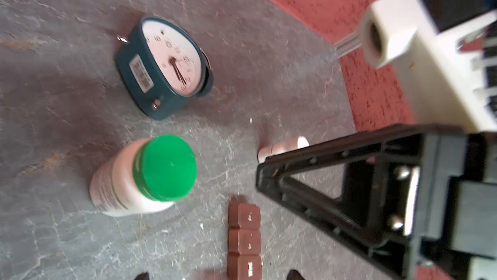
Sorting detections by x descending, would the green lid come before or after an object sitting exactly at the image centre?

after

Suppose the image is mirrored across its horizontal midline. Is the green lid then right or left of centre?

left

Should a planner that only sees the right half of the picture be able to grasp the white bottle @ x=148, y=177?

no

